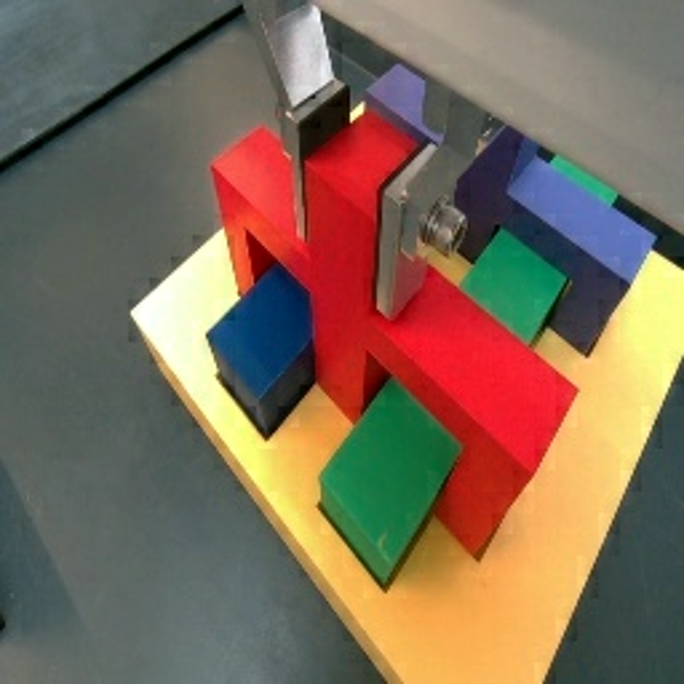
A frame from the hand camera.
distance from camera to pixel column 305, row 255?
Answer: 6.1 in
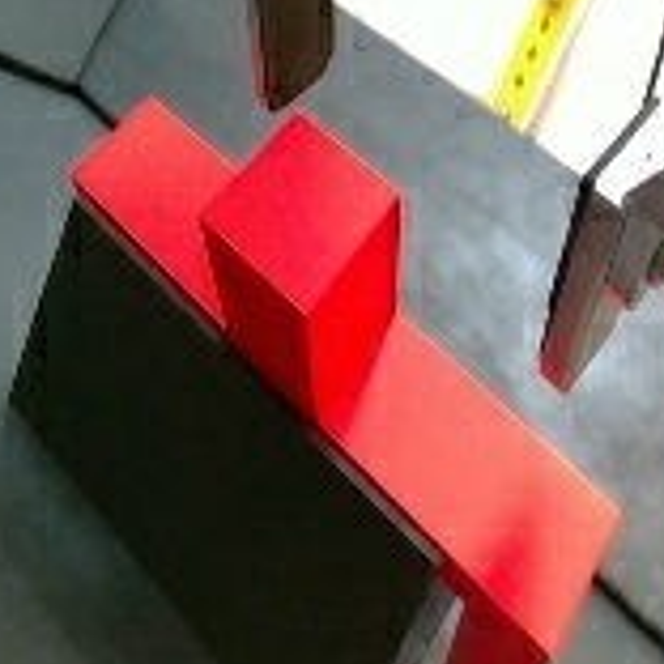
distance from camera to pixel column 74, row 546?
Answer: 6.5 in
